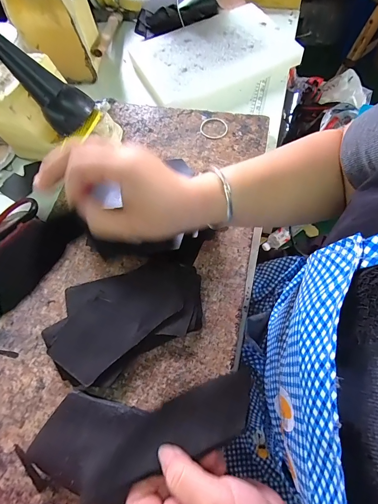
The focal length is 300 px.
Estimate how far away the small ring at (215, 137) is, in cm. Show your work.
Endpoints: (199, 128), (228, 128)
Real span ≈ 4.9 cm
Span in the image = 228 - 199 = 29 px
Distance from the camera = focal length × real span / span in the image = 300 × 4.9 / 29 = 50.7 cm
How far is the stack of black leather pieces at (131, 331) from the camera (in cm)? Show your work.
Endpoints: (51, 359), (195, 269)
Real span ≈ 20.5 cm
Span in the image = √((195 - 51)² + (359 - 269)²) = 170 px
Distance from the camera = focal length × real span / span in the image = 300 × 20.5 / 170 = 36.2 cm
